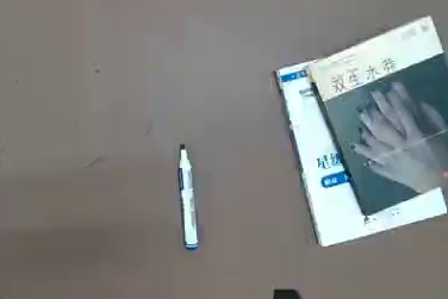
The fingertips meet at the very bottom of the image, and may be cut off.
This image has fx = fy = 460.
Q1. How far forward, along the gripper's axis, is the marker @ [187, 198] from the tips of the jaws? Answer in centimetres. Use a full sentence.
A1. Depth-wise, along the approach, the marker @ [187, 198] lies in front of the fingers by 43.4 centimetres.

Q2. In this picture, the marker @ [187, 198] is left of the gripper or right? Use a full sentence.
A2. Compared with the jaws, the marker @ [187, 198] is off to the right.

